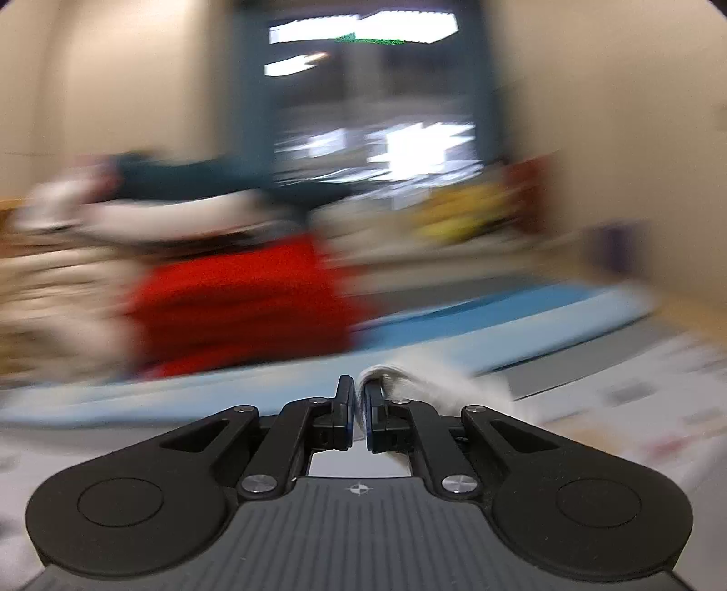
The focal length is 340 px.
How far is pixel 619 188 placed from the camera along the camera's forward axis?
1061 millimetres

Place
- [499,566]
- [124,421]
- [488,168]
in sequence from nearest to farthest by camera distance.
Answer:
[499,566] → [124,421] → [488,168]

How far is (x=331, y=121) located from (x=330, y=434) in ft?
7.114

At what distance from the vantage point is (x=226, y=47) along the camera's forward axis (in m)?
1.316

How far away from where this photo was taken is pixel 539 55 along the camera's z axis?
1.185 metres

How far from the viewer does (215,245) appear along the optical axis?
2.521 feet

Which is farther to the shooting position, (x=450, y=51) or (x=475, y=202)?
(x=450, y=51)

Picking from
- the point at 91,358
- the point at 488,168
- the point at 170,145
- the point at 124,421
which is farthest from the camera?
the point at 488,168

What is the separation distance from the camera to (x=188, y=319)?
68.4cm

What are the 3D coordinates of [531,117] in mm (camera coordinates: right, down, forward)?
(839, -927, 1325)

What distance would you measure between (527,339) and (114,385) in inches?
38.03

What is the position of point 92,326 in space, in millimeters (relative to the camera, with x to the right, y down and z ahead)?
(-666, 49, 655)

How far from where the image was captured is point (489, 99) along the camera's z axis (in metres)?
1.607

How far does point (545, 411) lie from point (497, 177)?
5.044 ft

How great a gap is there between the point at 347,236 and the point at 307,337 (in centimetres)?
61.9

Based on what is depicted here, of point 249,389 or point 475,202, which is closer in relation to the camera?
point 249,389

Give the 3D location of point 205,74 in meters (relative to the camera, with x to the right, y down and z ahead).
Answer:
(-0.695, -1.047, 1.153)

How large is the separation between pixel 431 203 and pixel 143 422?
1.339 meters

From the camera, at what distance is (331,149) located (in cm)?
194.6

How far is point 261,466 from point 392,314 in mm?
937

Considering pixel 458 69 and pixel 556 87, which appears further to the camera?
pixel 458 69

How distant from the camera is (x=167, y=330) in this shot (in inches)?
27.01

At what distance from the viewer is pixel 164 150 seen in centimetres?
105.6
